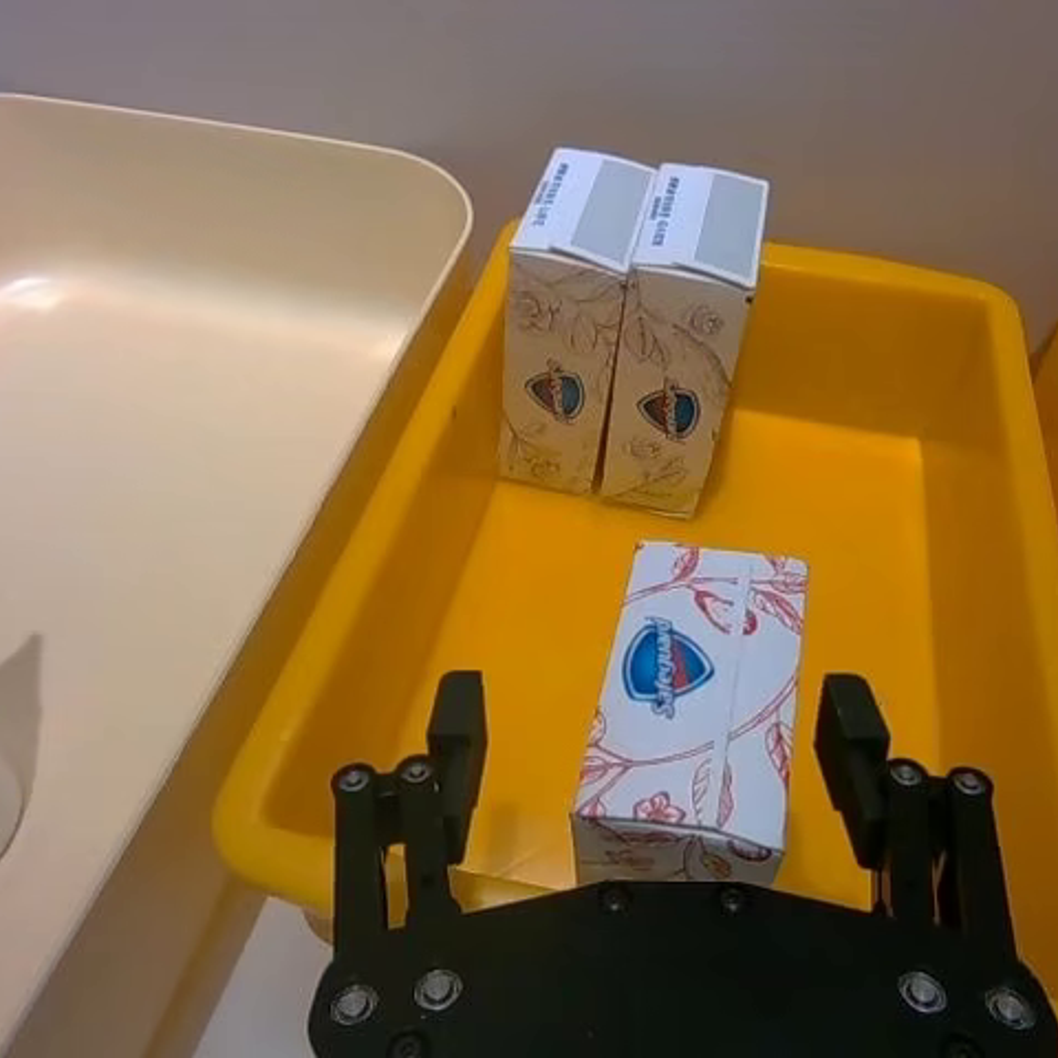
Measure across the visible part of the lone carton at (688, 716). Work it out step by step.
True span ≈ 3.4 cm
Edges: (597, 709), (793, 726)
Span in pixels = √((793 − 597)² + (726 − 709)²) = 197 px
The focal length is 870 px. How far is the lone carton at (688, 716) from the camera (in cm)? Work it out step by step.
Depth = focal length × true span ÷ span in pixels = 870 × 3.4 ÷ 197 = 15.0 cm
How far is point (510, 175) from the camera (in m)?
0.324
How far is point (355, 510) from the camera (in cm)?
22.0
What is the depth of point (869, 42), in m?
0.263
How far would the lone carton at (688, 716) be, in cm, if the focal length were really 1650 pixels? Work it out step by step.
Depth = focal length × true span ÷ span in pixels = 1650 × 3.4 ÷ 197 = 28.5 cm
